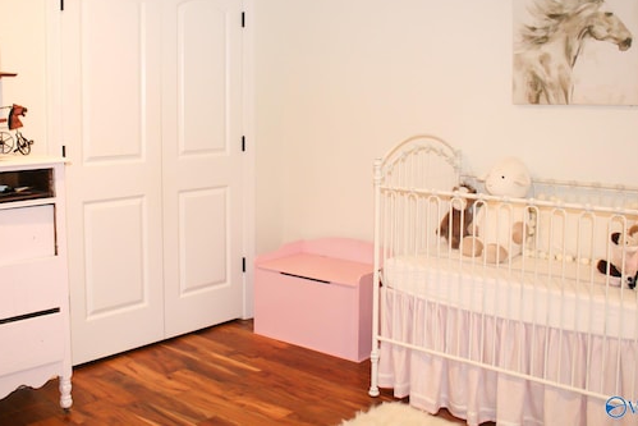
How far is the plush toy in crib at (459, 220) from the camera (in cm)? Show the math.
Edges: (472, 187), (450, 247)
Actual size ≈ 31.9 cm
Apparent size = sqrt((472 - 450)^2 + (247 - 187)^2) = 64 px
Focal length ≈ 720 px
Distance = focal length * actual size / apparent size = 720 * 31.9 / 64 = 358.9 cm
